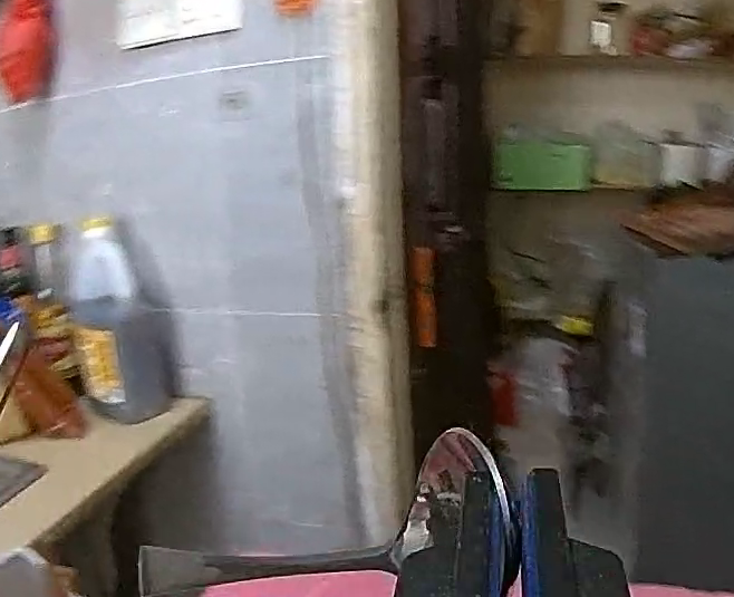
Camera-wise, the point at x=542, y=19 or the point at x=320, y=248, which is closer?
point at x=320, y=248

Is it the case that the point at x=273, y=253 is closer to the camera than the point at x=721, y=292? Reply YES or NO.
YES

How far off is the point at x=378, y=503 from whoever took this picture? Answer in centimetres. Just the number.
86.6

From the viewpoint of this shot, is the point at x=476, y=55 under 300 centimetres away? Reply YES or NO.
YES

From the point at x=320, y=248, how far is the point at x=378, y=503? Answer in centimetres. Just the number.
33.6

